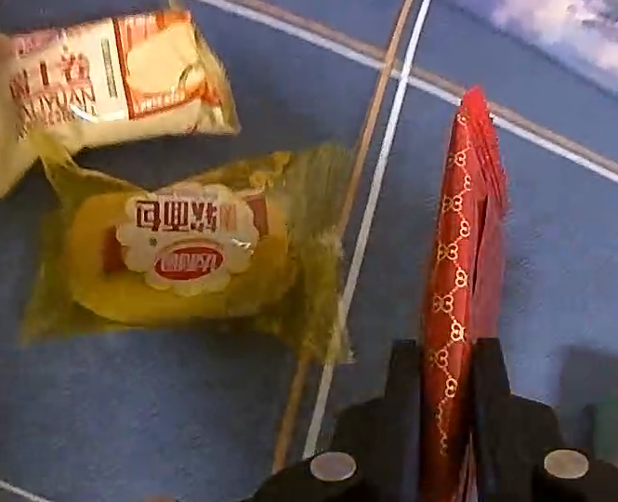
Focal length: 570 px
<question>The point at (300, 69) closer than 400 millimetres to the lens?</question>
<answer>Yes</answer>
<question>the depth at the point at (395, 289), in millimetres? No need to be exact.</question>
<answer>It's roughly 222 millimetres from the lens.</answer>
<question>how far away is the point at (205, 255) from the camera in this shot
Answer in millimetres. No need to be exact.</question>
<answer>The point at (205, 255) sits about 165 millimetres away.</answer>
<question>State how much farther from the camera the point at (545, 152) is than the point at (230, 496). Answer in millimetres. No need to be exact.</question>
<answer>Around 95 millimetres deeper.</answer>
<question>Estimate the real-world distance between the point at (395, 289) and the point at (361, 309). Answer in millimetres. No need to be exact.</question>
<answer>Estimated: 17 millimetres.</answer>
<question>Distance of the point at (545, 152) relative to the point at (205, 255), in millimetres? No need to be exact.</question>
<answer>The distance is about 193 millimetres.</answer>
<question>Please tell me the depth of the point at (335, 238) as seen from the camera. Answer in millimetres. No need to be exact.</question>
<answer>202 millimetres.</answer>
